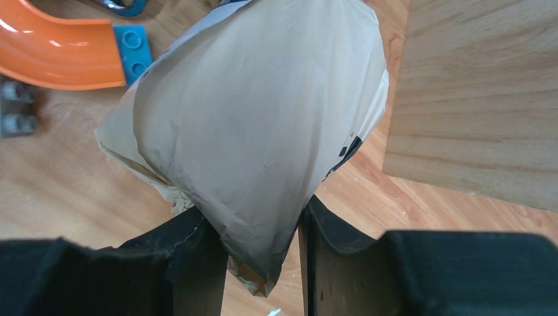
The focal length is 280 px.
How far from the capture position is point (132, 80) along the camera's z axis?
15.4cm

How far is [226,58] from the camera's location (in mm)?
99

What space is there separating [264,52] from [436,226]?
11.04 inches

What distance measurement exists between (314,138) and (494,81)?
152 millimetres

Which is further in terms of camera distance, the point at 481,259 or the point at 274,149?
the point at 274,149

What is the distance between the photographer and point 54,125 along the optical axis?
0.16m

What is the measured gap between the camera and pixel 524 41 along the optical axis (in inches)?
6.51

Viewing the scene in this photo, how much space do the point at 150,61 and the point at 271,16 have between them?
90 mm

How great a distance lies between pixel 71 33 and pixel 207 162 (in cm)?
9.8

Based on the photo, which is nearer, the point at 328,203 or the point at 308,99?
the point at 308,99

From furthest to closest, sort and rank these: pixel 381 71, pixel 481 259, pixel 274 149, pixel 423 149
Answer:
pixel 423 149
pixel 381 71
pixel 274 149
pixel 481 259

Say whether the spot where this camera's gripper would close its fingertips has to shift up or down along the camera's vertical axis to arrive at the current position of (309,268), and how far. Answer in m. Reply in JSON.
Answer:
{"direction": "down", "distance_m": 0.017}

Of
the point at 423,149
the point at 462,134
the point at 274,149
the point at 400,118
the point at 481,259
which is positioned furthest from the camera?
the point at 400,118

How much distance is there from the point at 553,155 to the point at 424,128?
8.3cm

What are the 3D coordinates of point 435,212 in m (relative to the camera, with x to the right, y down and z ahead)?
(0.165, 0.059, 0.290)

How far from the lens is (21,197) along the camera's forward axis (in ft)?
0.53

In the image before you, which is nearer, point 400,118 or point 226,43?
point 226,43

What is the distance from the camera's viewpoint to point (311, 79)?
10.1cm

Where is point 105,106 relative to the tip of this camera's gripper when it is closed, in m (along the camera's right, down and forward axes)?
(-0.099, -0.048, 0.022)

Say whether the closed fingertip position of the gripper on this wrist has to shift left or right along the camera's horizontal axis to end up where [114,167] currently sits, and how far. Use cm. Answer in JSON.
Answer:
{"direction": "left", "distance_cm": 9.6}

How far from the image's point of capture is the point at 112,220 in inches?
7.07

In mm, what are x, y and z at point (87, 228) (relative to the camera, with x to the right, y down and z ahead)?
(-118, 45, 175)

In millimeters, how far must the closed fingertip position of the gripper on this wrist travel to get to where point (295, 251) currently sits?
106

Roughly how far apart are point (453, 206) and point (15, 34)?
36.6 cm

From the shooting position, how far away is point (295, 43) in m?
0.10

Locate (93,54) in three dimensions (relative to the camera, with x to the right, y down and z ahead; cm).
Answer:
(-8.8, -4.9, 13.5)

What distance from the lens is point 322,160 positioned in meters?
0.10
